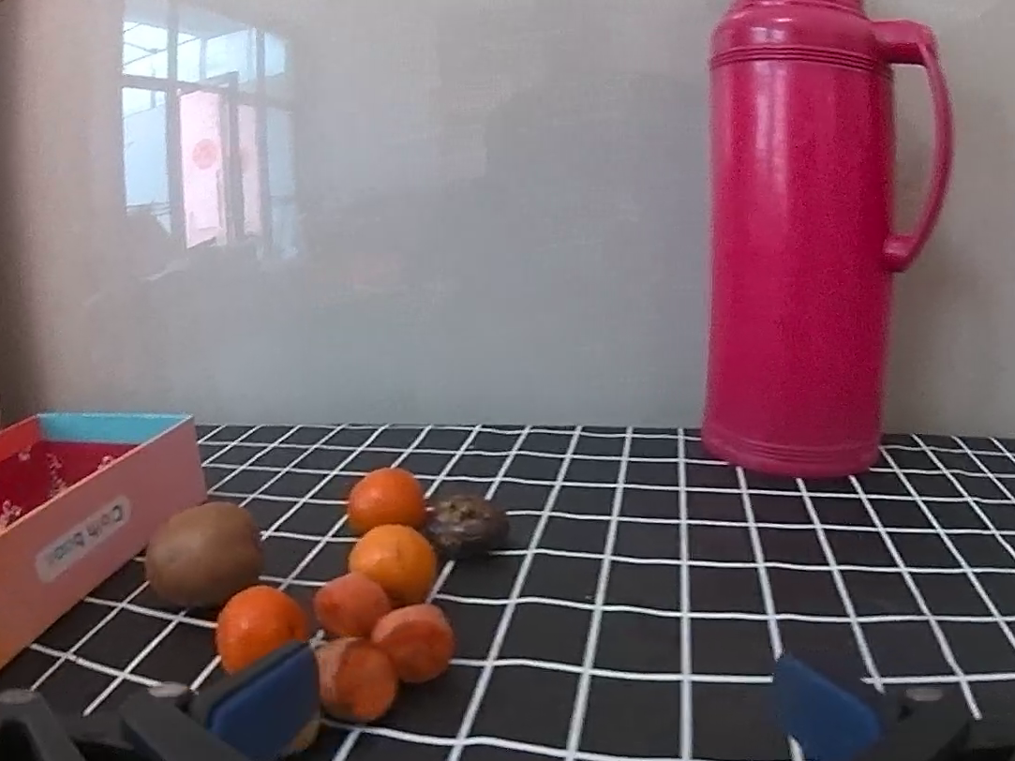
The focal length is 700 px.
If x-coordinates increased from the right edge toward the left edge, would the tangerines located at <391, 562> have a lower x-coordinate than the glossy pink plastic thermos located at <809, 222>? no
If a scanner moves across this frame right to left, which of the glossy pink plastic thermos located at <809, 222> or the tangerines located at <391, 562> gets scanned earlier? the glossy pink plastic thermos
If you wanted to hide one of these under the other, which would go underneath, the tangerines located at <391, 562> or the glossy pink plastic thermos located at <809, 222>? the tangerines
